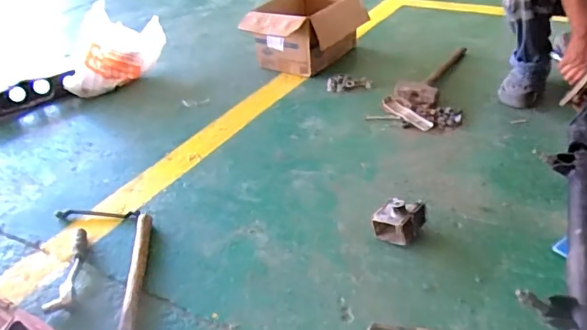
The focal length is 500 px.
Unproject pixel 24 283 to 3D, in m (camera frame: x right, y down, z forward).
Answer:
(-0.585, 0.259, 1.092)

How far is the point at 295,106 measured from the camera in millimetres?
1644

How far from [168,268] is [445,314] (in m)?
0.589

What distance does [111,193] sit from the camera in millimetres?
1373

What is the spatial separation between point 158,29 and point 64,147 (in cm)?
66.5

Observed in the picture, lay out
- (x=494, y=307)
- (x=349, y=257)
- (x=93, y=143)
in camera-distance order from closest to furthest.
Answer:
(x=494, y=307)
(x=349, y=257)
(x=93, y=143)

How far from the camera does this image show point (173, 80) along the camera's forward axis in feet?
6.367

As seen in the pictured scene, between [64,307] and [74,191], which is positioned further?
[74,191]

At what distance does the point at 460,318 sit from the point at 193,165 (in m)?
0.837

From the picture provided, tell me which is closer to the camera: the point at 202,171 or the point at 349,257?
the point at 349,257

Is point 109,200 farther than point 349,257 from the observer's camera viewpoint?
Yes

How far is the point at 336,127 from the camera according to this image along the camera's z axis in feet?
5.014

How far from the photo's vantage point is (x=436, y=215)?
116.6cm

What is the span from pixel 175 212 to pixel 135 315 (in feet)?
1.041

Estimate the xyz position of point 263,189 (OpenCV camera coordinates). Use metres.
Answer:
(-0.079, 0.064, 1.308)

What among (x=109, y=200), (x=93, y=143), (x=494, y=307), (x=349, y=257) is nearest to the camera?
(x=494, y=307)

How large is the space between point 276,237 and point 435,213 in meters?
0.381

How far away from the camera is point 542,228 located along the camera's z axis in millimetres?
1106

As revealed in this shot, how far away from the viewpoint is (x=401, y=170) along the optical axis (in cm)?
130.7

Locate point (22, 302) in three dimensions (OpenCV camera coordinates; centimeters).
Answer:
(-55.6, 28.4, 103.2)

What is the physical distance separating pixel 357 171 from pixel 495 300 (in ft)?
1.634

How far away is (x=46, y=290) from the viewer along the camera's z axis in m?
1.076

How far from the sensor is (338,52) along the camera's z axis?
198.4 centimetres
